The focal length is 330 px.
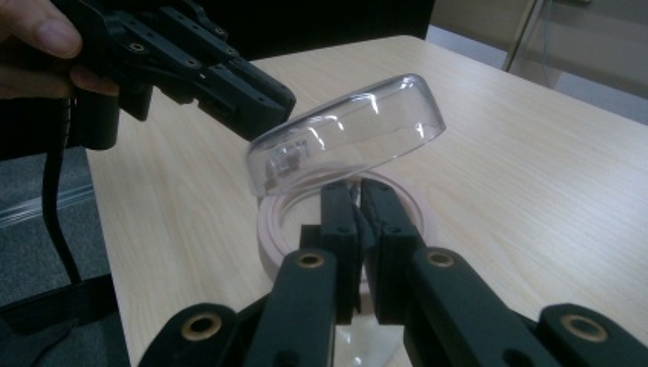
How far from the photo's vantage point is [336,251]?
0.08 metres

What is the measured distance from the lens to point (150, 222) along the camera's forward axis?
26.2 centimetres

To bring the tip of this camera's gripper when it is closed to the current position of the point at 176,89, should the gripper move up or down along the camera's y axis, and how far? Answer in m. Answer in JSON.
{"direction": "up", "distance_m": 0.053}

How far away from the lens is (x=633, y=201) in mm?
307

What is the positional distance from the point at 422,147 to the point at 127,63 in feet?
0.95

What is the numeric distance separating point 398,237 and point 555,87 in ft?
5.98

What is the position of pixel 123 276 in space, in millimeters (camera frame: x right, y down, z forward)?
(-136, 62, 225)

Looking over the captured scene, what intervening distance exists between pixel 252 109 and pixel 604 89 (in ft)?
5.79

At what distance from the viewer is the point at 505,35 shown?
1.54 meters

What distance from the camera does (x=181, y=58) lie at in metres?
0.15

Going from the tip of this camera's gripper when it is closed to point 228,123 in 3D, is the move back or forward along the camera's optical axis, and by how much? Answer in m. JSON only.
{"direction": "forward", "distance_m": 0.055}

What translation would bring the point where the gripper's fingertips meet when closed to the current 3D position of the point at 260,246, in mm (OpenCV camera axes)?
(-35, 18, 29)

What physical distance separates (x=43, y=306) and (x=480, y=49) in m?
1.84

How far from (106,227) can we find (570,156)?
45.6cm

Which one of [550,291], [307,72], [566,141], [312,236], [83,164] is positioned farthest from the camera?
[83,164]

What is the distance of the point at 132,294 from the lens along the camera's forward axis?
21.5cm

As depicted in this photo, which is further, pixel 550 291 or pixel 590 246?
pixel 590 246

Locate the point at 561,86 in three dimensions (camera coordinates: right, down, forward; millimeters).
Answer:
(1076, -444, 1482)

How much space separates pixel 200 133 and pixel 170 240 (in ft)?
0.48

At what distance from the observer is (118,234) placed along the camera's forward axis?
250mm

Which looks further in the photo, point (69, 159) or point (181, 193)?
point (69, 159)

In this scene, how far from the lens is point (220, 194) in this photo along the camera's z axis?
0.29m

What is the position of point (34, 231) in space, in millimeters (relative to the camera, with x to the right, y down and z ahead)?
(-772, 125, 881)

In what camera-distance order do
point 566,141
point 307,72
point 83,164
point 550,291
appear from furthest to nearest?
point 83,164, point 307,72, point 566,141, point 550,291

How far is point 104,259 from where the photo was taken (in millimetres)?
827

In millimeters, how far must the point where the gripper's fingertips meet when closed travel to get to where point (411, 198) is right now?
55

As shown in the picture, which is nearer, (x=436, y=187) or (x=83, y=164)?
(x=436, y=187)
